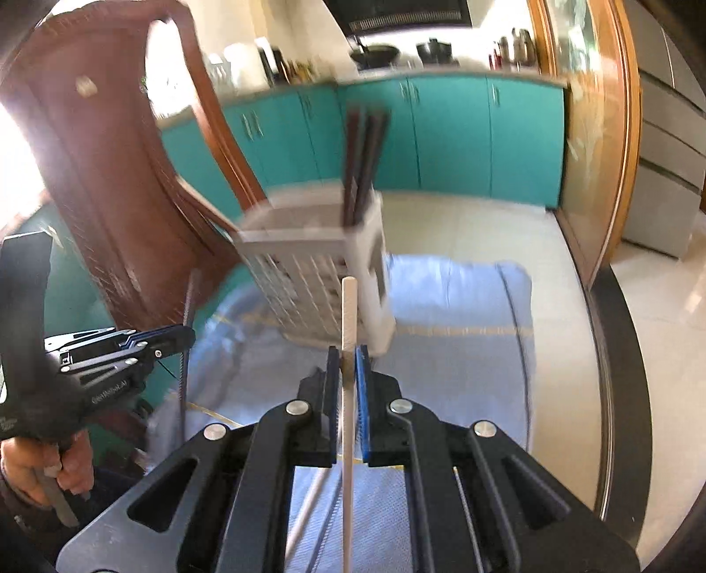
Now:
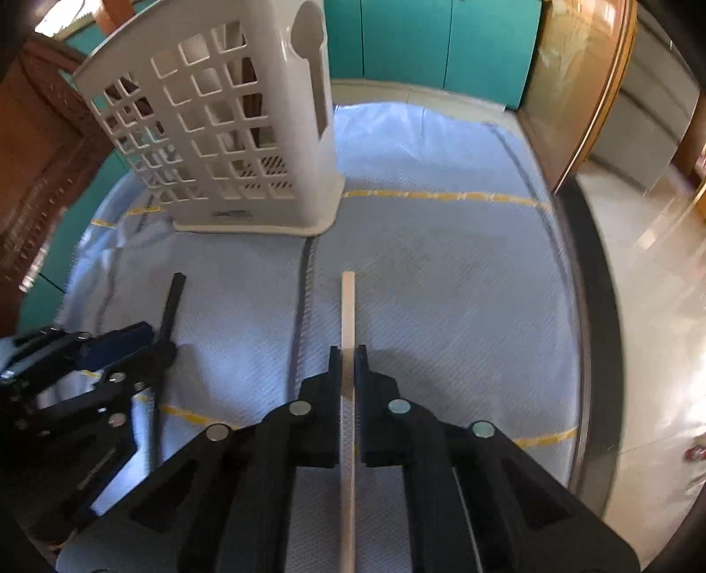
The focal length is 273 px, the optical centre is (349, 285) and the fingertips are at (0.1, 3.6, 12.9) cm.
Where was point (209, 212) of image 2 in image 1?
[312, 332]
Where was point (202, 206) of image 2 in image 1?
[309, 330]
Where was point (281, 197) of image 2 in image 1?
[359, 336]
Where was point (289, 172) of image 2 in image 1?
[364, 325]
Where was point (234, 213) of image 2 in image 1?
[330, 338]
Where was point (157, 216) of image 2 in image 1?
[271, 326]
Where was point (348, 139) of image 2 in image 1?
[399, 289]
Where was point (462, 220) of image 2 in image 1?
[463, 348]
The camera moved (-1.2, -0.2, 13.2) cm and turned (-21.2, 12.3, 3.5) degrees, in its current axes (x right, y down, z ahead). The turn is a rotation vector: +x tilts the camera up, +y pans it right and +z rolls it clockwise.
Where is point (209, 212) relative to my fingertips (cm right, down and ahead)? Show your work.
Match in image 1: (312, 332)
Lens distortion: too large to triangulate
Estimated depth ≈ 16.2 cm
Right of the camera ≈ -9.5 cm
Down from the camera ≈ -4.9 cm
Offset = (right, down, depth) - fingertips = (-9.5, -4.9, 16.2) - (0.1, 3.6, 12.9) = (-9.6, -8.5, 3.3) cm
Between the fingers? no
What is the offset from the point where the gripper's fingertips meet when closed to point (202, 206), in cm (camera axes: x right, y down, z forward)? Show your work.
Match in image 1: (309, 330)
Lens distortion: too large to triangulate
Estimated depth ≈ 15.7 cm
Right of the camera ≈ -9.9 cm
Down from the camera ≈ -5.3 cm
Offset = (right, down, depth) - fingertips = (-9.9, -5.3, 15.7) - (0.1, 3.6, 12.9) = (-10.0, -8.9, 2.8) cm
Between the fingers? no
